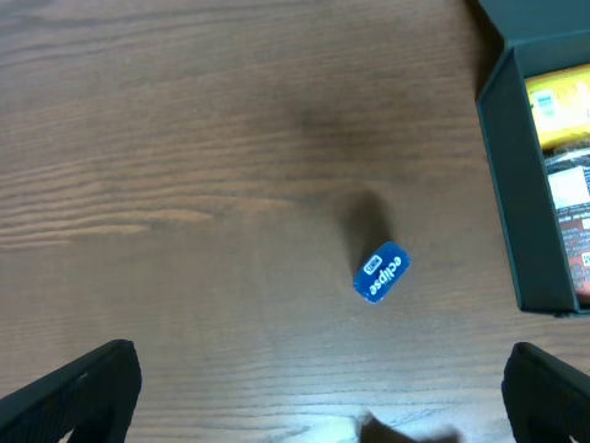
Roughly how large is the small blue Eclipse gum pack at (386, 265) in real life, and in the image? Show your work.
True span ≈ 3.8 cm
Edges: (361, 294), (401, 249)
Apparent span = √((401 - 361)² + (294 - 249)²) = 60 px
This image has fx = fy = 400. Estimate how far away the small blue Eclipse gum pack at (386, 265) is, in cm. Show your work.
Depth = focal length × true span / apparent span = 400 × 3.8 / 60 = 25.3 cm
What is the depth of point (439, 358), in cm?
31.3
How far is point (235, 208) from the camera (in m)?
0.353
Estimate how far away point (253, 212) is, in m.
0.351
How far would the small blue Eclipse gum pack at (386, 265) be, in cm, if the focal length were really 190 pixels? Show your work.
Depth = focal length × true span / apparent span = 190 × 3.8 / 60 = 12.0 cm
